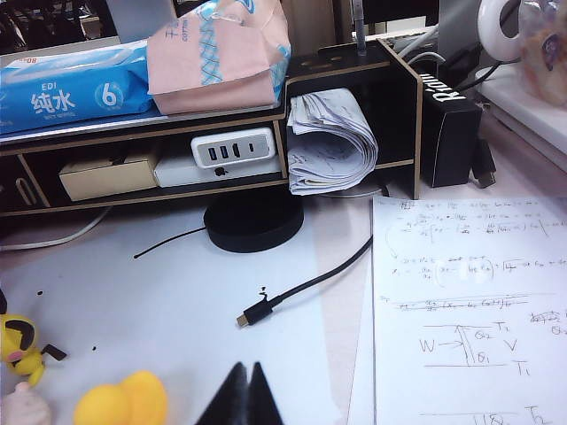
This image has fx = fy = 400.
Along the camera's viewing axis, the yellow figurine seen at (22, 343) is 25.6 centimetres out.
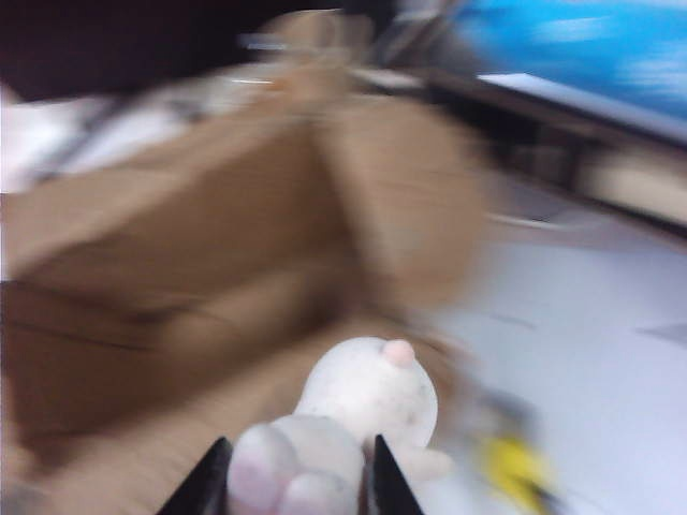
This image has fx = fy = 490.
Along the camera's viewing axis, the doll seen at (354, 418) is 10.4 centimetres out.
